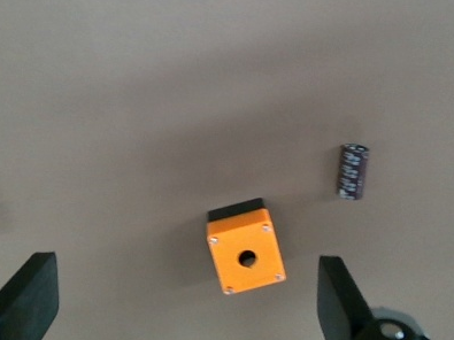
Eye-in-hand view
[request] The small black cylinder near x=354, y=155, left of the hand or right of it?
[reply] Right
[request] From this vantage point, how far off is the small black cylinder near x=354, y=155? In mm, please.
[reply] ~519mm
